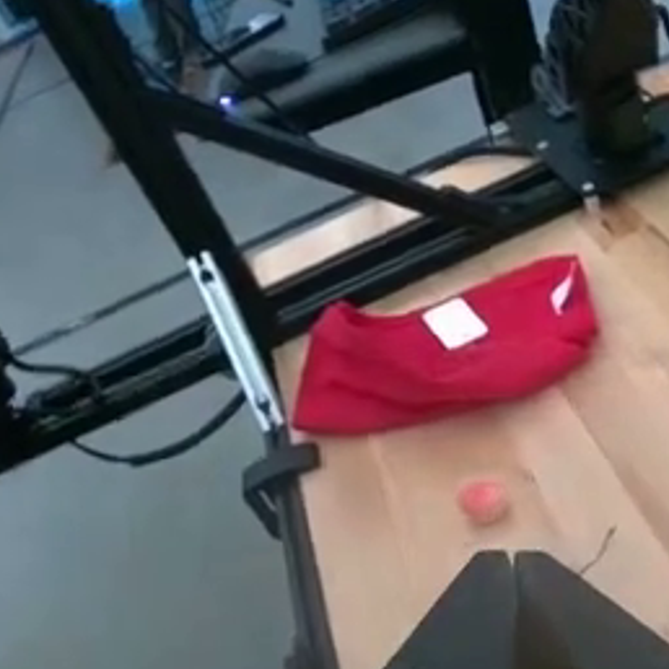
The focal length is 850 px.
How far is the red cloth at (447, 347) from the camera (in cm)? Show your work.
True span: about 22.3 cm
Edge pixels: (303, 380), (594, 315)
Span in pixels = sqrt((594 - 303)^2 + (380 - 315)^2) = 298 px
Distance = focal length * true span / span in pixels = 850 * 22.3 / 298 = 63.6 cm
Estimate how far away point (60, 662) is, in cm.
171.0
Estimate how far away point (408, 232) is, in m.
0.773
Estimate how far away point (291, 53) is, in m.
1.087
